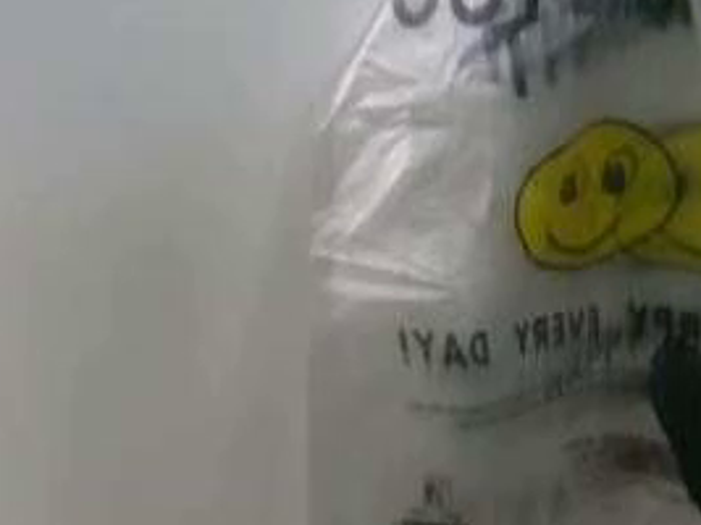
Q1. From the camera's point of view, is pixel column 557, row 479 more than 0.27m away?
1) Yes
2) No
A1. 1

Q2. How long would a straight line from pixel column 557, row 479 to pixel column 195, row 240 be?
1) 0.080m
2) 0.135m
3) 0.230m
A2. 3

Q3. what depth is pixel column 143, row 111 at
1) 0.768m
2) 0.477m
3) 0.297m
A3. 2

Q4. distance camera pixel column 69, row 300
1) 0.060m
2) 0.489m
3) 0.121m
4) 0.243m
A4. 2

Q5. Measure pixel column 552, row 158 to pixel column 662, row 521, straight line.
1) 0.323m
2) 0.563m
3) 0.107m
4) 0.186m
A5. 4

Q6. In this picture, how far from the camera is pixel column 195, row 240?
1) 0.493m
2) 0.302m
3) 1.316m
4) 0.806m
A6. 1

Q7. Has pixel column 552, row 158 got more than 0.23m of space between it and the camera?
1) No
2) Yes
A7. 2

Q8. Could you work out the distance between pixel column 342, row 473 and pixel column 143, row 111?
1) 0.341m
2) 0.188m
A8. 2

